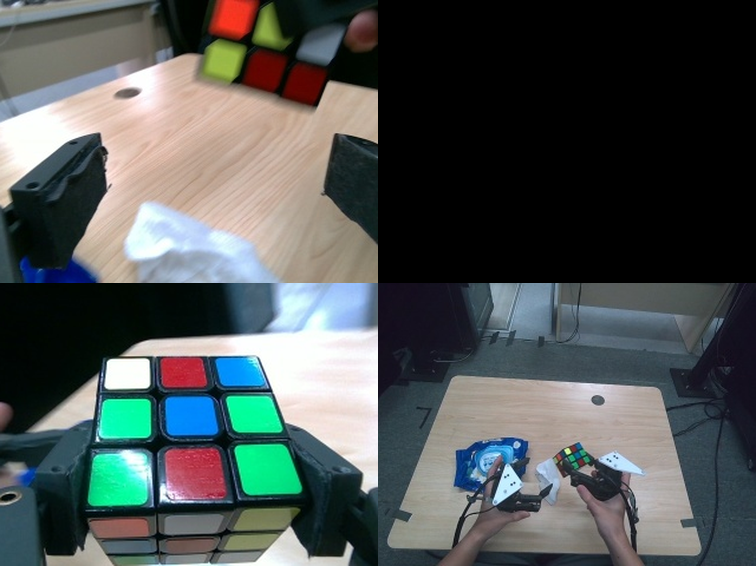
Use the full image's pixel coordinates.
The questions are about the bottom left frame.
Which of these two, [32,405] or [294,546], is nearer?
[294,546]

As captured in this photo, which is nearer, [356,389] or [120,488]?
[120,488]

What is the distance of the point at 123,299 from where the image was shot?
135.1cm

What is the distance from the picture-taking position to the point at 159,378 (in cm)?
9.1

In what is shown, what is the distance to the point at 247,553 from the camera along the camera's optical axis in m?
0.098

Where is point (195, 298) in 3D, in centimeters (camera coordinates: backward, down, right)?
(-136.5, -59.2, 2.8)

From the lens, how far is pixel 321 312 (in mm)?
1938

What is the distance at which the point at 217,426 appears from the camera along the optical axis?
0.084 metres

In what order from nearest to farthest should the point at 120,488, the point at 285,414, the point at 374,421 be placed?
the point at 120,488, the point at 374,421, the point at 285,414

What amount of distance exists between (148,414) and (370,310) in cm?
176.8

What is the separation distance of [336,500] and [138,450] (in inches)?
1.93

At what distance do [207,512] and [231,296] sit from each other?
4.916 ft

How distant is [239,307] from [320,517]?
5.317ft

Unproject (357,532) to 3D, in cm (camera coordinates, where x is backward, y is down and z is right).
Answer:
(-6.9, 2.4, 3.8)

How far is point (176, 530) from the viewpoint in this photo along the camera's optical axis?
3.07 inches

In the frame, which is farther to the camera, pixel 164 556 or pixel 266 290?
pixel 266 290

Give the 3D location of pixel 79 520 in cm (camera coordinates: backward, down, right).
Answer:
(-6.9, 2.3, -2.7)

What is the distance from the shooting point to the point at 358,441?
290mm

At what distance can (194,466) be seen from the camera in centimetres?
7.6

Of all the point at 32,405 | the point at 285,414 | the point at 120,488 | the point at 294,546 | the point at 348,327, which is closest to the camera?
the point at 120,488

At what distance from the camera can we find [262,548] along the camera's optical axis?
0.094 m

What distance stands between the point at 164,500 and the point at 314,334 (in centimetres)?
47.3

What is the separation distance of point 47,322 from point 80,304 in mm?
184
